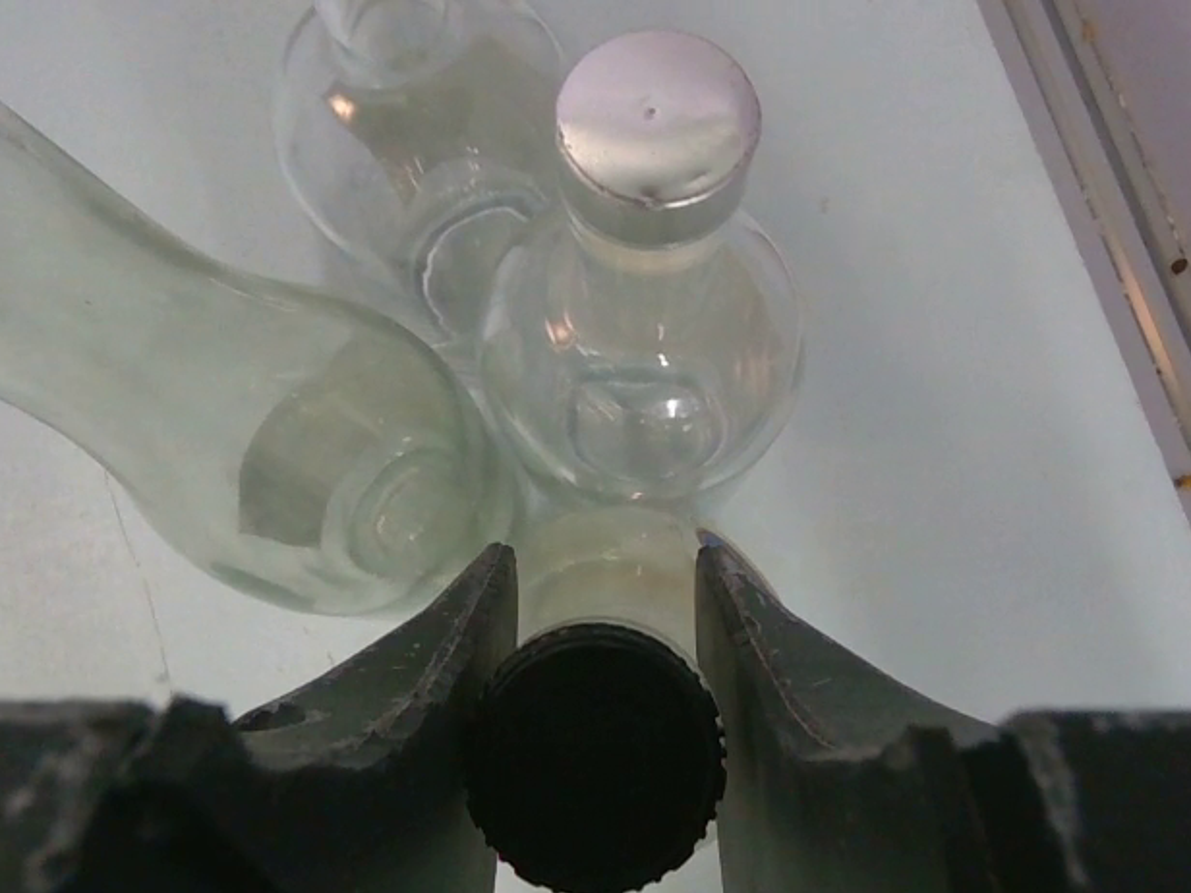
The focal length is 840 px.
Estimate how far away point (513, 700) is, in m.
0.091
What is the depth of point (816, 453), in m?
0.356
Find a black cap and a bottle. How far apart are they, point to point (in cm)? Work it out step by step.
Black cap: at (594, 743), depth ≈ 9.0 cm
Bottle: at (646, 314), depth ≈ 18.7 cm
Gap in the image plane ≈ 6.5 cm
Depth gap = 18.7 − 9.0 = 9.7 cm
Distance = √(gap in the image plane² + depth gap²) = √(6.5² + 9.7²) = 11.7 cm
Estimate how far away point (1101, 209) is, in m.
0.395
